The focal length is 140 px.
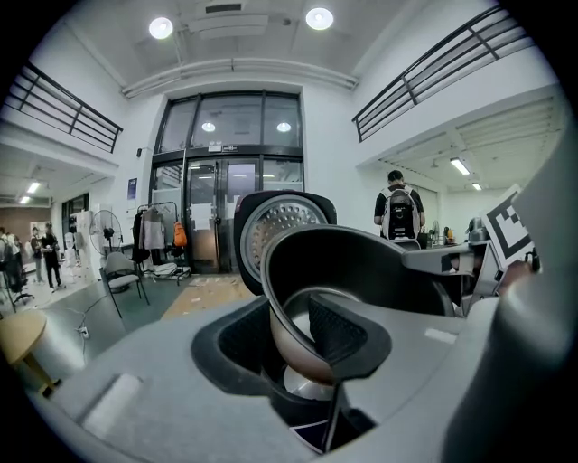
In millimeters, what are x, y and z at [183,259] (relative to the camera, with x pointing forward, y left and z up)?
(2479, 2218, -661)

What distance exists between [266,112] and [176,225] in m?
3.128

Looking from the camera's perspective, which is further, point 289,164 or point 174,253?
point 289,164

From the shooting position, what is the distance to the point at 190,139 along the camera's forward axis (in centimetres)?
229.8

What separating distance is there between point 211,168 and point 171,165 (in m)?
1.018

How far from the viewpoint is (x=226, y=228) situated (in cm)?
262.1

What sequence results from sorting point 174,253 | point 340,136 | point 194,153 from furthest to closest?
point 340,136, point 194,153, point 174,253

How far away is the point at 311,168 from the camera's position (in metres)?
2.583

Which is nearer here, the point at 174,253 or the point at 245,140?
the point at 174,253

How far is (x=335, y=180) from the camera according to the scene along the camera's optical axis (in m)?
2.674

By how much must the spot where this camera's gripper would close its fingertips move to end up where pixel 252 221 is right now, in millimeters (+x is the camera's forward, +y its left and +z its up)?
(169, 81, 70)

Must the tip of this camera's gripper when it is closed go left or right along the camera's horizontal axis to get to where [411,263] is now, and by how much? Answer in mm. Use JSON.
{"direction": "right", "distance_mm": 188}

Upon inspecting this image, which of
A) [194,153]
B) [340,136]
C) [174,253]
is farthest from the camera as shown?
[340,136]

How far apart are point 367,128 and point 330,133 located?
32.99 inches

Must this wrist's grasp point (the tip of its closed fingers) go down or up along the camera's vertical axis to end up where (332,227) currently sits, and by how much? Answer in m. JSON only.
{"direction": "up", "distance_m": 0.056}

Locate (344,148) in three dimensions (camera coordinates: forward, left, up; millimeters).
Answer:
(2658, -1283, 1803)

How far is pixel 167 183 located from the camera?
232.3 centimetres

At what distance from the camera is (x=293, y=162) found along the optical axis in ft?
9.194

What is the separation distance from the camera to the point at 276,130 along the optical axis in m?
2.682

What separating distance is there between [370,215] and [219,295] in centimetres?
341.9

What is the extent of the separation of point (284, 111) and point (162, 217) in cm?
360.1

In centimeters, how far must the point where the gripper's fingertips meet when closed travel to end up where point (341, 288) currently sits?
9.9

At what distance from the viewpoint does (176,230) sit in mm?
2031

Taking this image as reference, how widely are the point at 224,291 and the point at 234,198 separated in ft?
5.733

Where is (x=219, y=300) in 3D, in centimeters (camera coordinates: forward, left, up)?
(167.9, 94.7, -100.9)

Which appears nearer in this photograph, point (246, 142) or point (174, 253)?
point (174, 253)

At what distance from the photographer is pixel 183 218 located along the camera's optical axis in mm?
2394
